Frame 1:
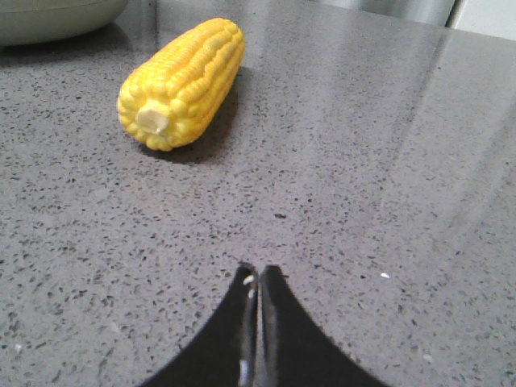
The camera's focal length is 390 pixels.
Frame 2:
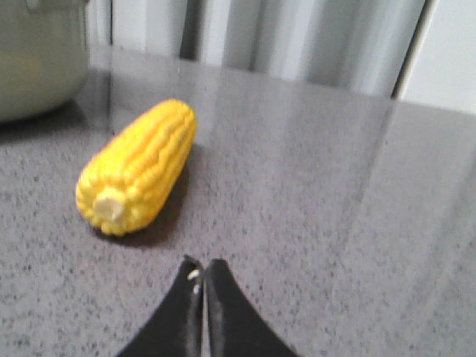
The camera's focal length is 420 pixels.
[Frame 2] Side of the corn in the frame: left.
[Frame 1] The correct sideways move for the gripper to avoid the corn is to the right.
